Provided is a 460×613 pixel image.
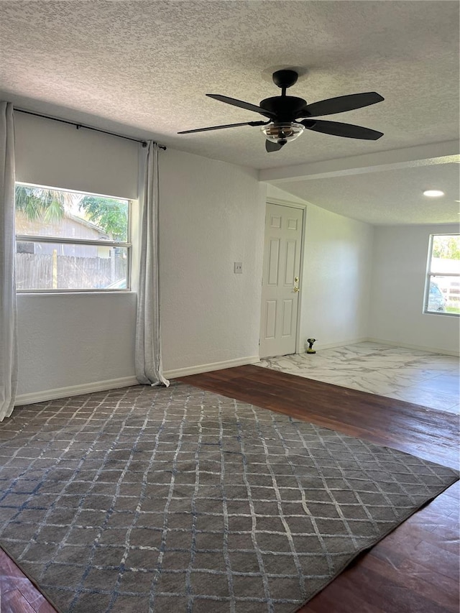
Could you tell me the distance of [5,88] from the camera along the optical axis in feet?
10.1

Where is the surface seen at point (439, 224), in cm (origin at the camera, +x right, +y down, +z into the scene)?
(341, -133, 701)

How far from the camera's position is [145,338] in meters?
4.33

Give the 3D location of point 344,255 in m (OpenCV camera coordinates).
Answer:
(1.93, -0.86, 7.24)

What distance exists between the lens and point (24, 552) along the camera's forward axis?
6.07ft

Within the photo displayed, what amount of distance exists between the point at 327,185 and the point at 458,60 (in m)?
3.20

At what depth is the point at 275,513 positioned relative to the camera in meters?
2.22

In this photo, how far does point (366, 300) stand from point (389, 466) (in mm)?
5469

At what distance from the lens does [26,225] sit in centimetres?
366

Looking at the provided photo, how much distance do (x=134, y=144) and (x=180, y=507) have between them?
337 centimetres

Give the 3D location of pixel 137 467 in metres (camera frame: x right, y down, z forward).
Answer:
(-0.56, 0.98, 2.63)

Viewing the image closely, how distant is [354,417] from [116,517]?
2318 millimetres

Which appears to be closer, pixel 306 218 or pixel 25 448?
pixel 25 448

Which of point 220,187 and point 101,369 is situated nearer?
point 101,369

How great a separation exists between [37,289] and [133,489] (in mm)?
2125

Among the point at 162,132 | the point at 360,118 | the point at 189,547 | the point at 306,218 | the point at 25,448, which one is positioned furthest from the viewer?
the point at 306,218

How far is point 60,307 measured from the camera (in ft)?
12.6

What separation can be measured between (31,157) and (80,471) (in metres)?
2.55

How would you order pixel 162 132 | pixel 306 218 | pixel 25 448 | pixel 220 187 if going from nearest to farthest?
1. pixel 25 448
2. pixel 162 132
3. pixel 220 187
4. pixel 306 218

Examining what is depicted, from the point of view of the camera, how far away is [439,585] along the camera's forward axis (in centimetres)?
176

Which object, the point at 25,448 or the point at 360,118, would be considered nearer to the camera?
the point at 25,448

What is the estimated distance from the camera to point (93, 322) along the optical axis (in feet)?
13.4

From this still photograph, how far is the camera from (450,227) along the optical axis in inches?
273
